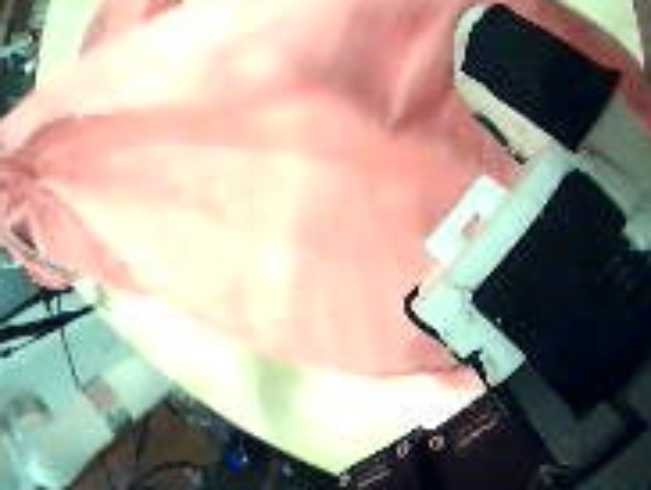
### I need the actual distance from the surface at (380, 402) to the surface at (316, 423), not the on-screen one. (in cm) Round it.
9 centimetres

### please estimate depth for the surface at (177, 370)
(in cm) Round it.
33 centimetres

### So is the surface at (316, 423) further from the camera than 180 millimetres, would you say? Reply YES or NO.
YES

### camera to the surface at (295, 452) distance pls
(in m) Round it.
0.29 metres

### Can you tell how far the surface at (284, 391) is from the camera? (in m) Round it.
0.25 metres

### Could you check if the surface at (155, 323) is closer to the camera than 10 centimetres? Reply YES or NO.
NO

